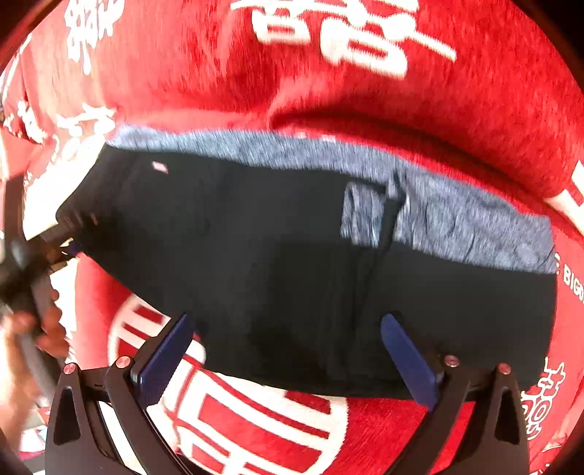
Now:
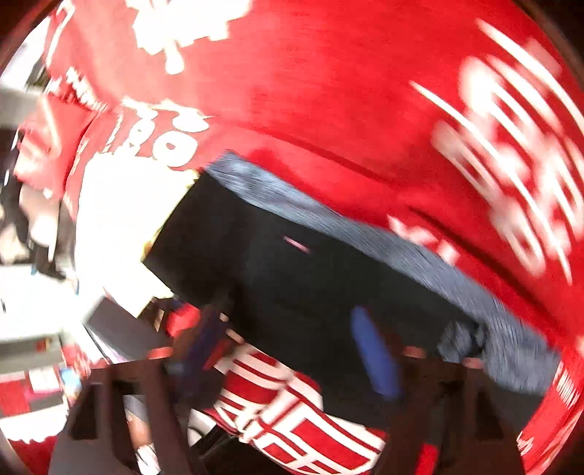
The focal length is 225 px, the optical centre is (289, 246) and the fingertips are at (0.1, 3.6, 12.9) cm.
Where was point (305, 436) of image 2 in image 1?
[216, 423]
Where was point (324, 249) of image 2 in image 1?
[177, 163]
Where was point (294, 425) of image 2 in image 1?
[198, 408]
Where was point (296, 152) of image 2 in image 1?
[172, 113]
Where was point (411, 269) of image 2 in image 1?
[273, 157]
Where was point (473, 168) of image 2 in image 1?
[286, 27]
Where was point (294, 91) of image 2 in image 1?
[154, 53]
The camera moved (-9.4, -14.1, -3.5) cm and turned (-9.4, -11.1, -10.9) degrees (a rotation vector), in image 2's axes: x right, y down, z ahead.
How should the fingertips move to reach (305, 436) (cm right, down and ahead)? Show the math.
Match in image 1: (216, 423)
Lens distortion: too large to triangulate
Depth by eye: about 22.7 cm
Right of the camera: about 2.2 cm
Down from the camera: about 26.3 cm
From the fingertips = (right, down, depth) - fingertips = (2.2, 26.3, 22.7) - (0.1, 3.6, 12.9) = (2.1, 22.7, 9.8) cm
Would the fingertips close on that exact spot? no
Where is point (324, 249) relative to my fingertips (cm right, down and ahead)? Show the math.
Match in image 1: (177, 163)
Lens distortion: too large to triangulate
Depth by eye: about 24.6 cm
Right of the camera = (x - centre x) * depth / focal length = (324 - 289) * 24.6 / 225 = 3.8 cm
Down from the camera = (y - centre y) * depth / focal length = (249 - 246) * 24.6 / 225 = 0.3 cm
From the fingertips = (right, down, depth) - fingertips = (3.8, 0.3, 24.6) - (0.1, 3.6, 12.9) = (3.7, -3.3, 11.7) cm
Would the fingertips close on that exact spot? no
